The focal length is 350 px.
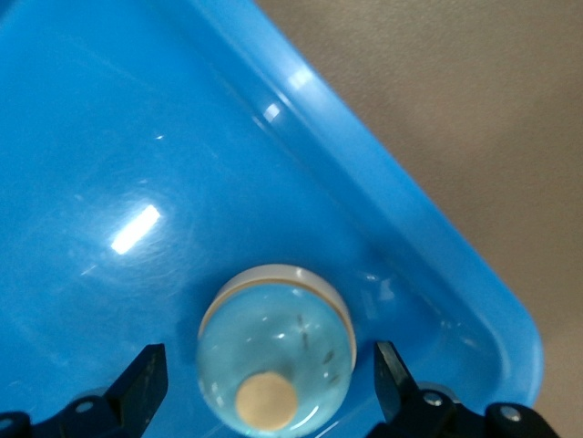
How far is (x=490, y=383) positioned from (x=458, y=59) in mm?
119

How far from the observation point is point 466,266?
0.108m

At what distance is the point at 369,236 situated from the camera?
0.454 feet

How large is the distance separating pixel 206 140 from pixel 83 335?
0.338ft

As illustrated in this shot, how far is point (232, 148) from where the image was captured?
0.445 ft

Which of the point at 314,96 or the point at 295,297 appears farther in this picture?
the point at 295,297

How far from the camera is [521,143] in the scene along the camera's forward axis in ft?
0.442

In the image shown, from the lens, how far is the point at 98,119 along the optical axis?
0.136 m

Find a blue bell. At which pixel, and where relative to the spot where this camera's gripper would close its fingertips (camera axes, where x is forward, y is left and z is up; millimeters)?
[275, 360], offset (-48, -5, 13)

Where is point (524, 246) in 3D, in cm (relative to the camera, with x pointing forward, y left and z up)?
(14.2, -9.4, -1.1)

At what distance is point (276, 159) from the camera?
13.6cm

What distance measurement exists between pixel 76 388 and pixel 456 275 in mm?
170

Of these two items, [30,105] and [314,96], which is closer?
[314,96]

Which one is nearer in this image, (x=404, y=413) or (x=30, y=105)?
(x=404, y=413)

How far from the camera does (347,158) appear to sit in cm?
10.4

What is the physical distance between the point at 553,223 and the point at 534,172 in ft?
0.074

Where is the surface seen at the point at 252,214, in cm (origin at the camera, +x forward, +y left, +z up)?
(14.0, 1.6, 0.2)

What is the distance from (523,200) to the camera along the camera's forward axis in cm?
13.8
